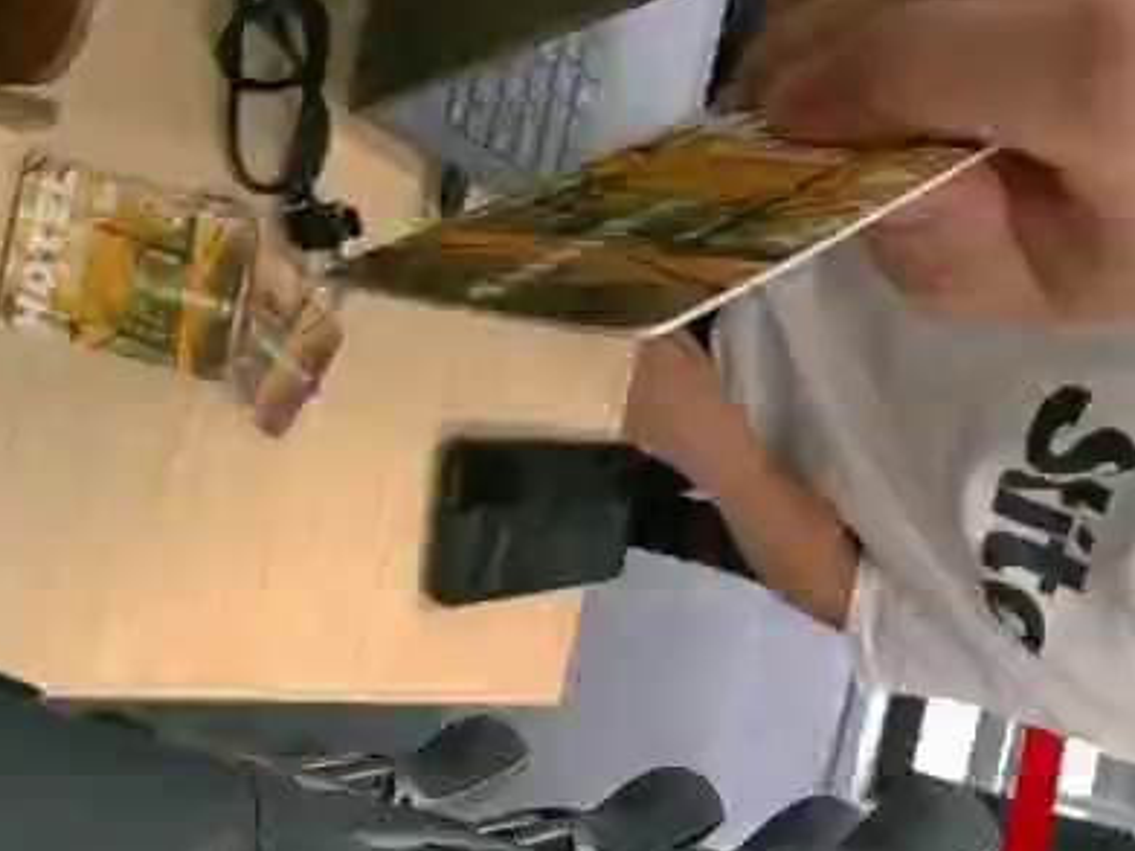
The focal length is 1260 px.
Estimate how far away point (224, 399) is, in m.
0.457
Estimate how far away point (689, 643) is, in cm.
271.1
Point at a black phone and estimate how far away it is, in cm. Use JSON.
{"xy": [535, 495], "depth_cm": 62.3}
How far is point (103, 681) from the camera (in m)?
0.430
